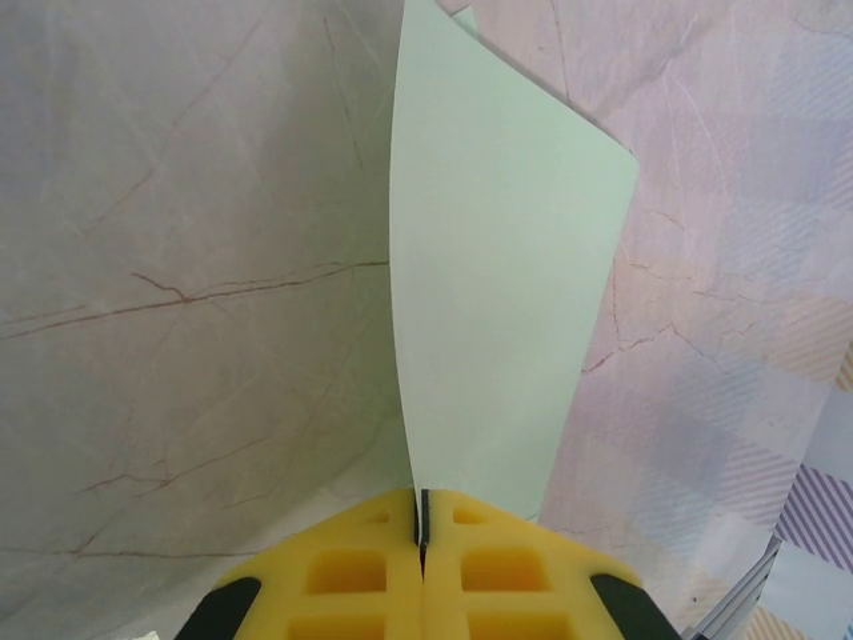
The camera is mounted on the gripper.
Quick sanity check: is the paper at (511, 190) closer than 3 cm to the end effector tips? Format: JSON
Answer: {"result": false}
